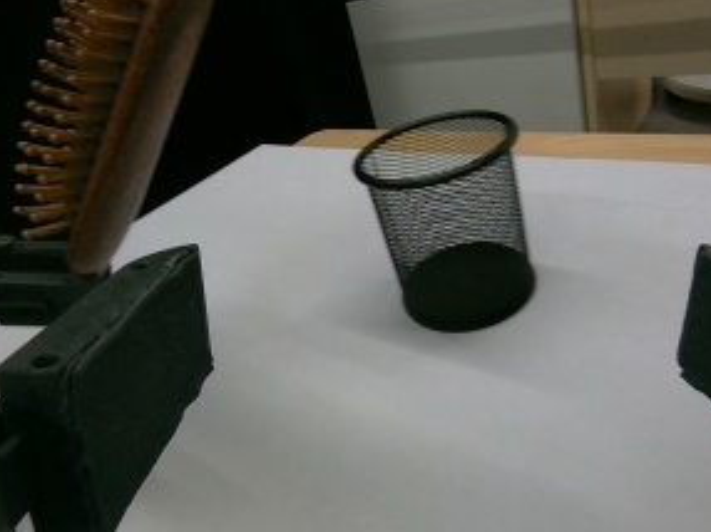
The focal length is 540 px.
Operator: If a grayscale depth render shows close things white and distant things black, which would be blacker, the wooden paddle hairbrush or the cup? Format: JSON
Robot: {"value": "the cup"}
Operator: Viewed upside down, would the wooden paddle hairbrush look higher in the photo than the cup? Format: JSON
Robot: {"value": "no"}
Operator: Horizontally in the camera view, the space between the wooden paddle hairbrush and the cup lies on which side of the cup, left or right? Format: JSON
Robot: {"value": "left"}
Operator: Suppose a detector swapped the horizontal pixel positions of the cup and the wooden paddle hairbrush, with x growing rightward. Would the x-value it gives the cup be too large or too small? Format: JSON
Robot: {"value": "too small"}
